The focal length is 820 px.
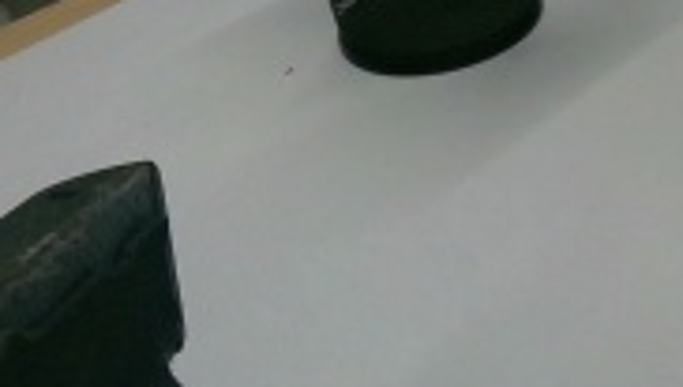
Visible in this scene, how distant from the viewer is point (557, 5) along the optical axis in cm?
32.1

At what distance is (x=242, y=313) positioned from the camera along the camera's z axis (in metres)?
0.230

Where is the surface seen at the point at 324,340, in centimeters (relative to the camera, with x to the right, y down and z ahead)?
(-0.4, 3.8, 21.4)

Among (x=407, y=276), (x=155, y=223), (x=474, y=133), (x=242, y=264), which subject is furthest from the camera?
(x=474, y=133)

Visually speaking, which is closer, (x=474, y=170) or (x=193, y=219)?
(x=474, y=170)

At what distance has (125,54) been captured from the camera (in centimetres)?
38.8

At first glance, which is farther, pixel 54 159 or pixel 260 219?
pixel 54 159

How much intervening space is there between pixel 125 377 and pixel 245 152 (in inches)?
8.37

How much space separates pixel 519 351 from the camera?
0.628 feet

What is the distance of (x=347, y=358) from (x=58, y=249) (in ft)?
0.439

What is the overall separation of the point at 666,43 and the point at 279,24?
171mm

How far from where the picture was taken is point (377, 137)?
28.1 centimetres

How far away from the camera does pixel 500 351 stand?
19.3cm

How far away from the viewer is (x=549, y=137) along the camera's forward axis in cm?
25.5

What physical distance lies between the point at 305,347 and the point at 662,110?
134 millimetres

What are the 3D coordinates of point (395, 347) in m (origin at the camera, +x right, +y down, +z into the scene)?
(0.014, 0.039, 0.205)

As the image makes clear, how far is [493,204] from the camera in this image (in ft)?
0.775

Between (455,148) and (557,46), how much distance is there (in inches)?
2.65

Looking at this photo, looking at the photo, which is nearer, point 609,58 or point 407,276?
point 407,276

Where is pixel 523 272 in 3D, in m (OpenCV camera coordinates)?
(0.048, 0.021, 0.212)

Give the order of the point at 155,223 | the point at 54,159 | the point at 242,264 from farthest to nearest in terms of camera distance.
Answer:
the point at 54,159 → the point at 242,264 → the point at 155,223

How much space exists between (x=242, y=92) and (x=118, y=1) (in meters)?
0.187

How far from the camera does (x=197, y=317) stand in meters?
0.235
